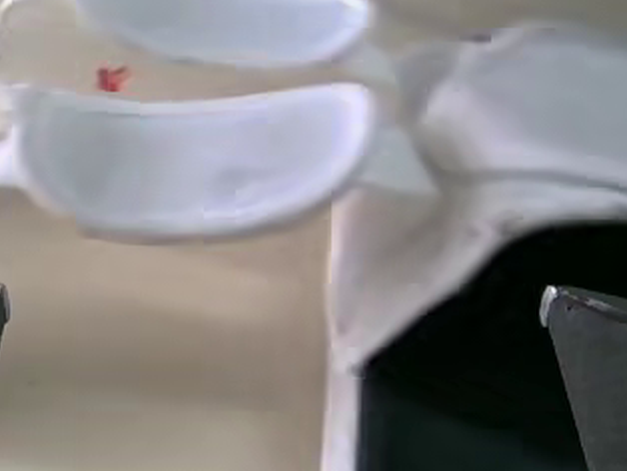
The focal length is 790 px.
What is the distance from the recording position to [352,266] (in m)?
0.19

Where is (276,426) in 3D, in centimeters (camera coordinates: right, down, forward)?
(-0.8, 4.1, 17.1)

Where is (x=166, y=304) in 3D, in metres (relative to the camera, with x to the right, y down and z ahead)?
(-0.035, 0.016, 0.183)

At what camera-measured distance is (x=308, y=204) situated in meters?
0.15

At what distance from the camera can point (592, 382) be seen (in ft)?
0.31

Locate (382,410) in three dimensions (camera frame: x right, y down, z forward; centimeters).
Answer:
(1.5, 3.9, 17.6)

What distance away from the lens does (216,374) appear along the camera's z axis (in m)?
0.17

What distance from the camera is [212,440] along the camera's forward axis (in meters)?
0.17

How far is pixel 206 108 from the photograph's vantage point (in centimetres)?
15.9

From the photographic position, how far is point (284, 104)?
15.9 centimetres

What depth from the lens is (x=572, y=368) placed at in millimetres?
101

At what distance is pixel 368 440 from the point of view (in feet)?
0.56
